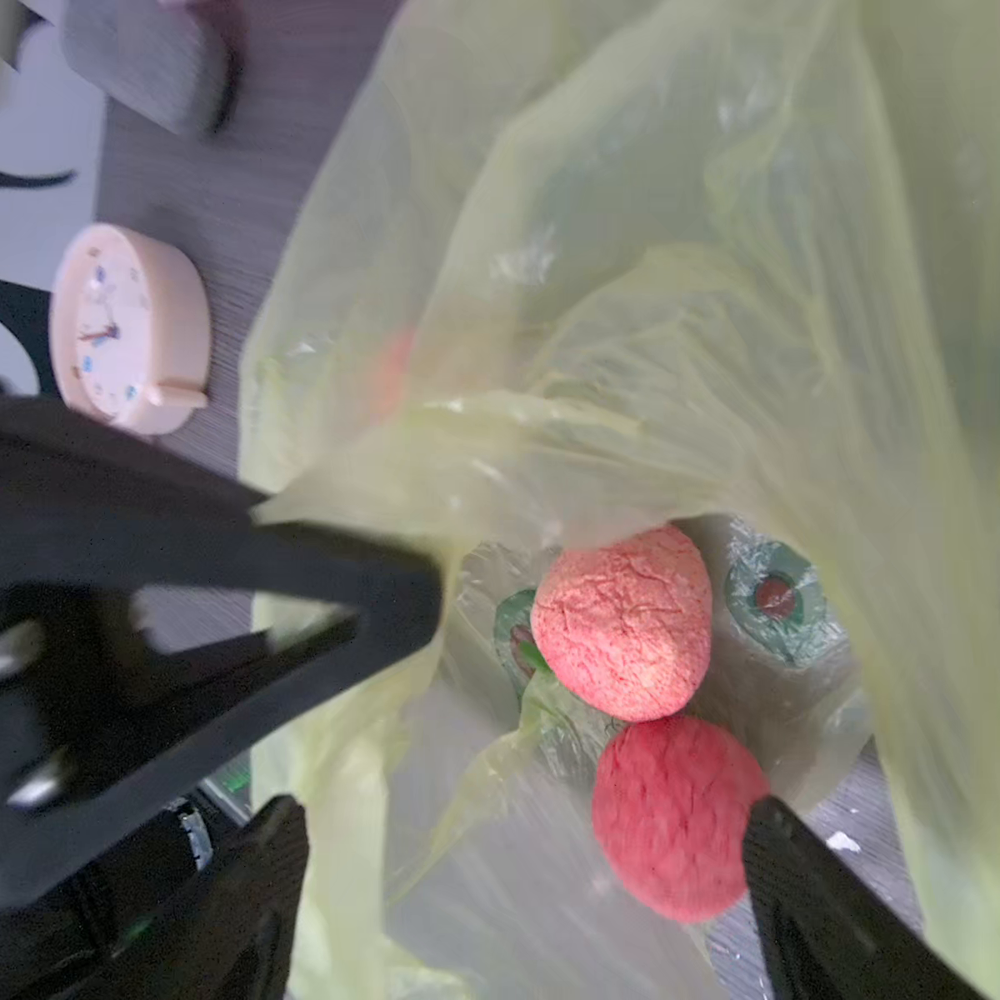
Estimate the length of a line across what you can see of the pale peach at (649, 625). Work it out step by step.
Physical size ~ 5.6 cm
Edges: (541, 654), (711, 609)
Size in pixels = sqrt((711 - 541)**2 + (654 - 609)**2) = 176 px
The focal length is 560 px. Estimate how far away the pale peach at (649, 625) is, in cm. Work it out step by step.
Distance from the camera = focal length * physical size / size in pixels = 560 * 5.6 / 176 = 17.8 cm
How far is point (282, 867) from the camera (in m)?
0.09
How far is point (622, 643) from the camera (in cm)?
17.2
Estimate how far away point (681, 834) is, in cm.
16.5
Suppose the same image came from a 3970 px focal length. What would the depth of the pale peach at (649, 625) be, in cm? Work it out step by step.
Distance from the camera = focal length * physical size / size in pixels = 3970 * 5.6 / 176 = 126.3 cm
